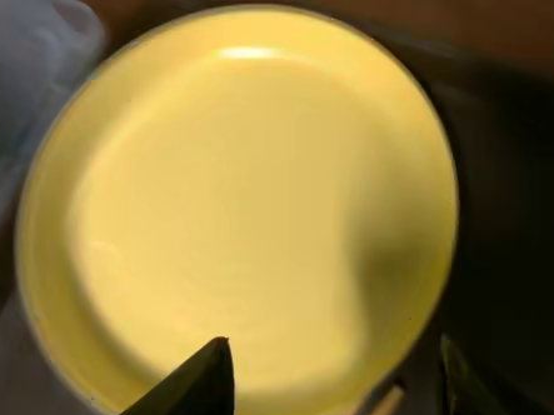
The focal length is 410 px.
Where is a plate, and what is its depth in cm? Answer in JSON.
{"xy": [244, 200], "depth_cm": 18.4}
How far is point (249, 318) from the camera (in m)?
0.170
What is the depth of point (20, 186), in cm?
19.6
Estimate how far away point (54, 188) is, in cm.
18.2
